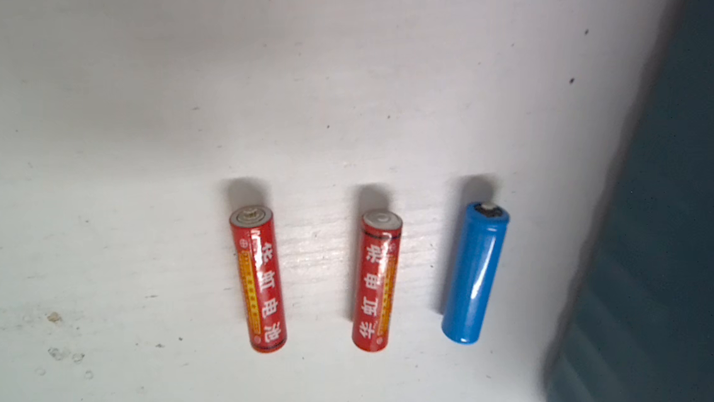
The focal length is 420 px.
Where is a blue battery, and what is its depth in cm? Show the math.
Pixel: (474, 273)
Edges: (455, 341), (490, 202)
Apparent size = √((490 − 455)² + (341 − 202)²) = 143 px
Real size ≈ 5.0 cm
Depth = focal length × real size ÷ apparent size = 420 × 5.0 ÷ 143 = 14.7 cm
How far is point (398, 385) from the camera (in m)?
0.176
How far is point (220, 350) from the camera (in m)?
0.157
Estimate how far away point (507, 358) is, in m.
0.177
